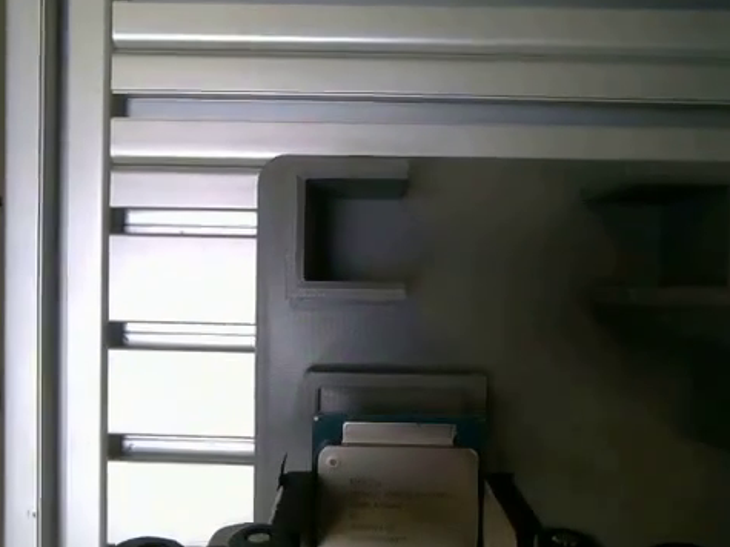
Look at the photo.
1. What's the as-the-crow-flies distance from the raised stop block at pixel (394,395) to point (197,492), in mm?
I'd say 80 mm.
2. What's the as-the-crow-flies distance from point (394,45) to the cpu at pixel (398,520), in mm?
I'd say 154 mm.
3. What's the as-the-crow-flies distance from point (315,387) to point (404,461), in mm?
I'd say 47 mm.
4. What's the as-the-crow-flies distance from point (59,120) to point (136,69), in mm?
I'd say 33 mm.
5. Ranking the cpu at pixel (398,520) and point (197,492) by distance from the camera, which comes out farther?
Point (197,492) is the more distant one.
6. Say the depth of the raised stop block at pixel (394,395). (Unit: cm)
I'd say 19.1 cm.
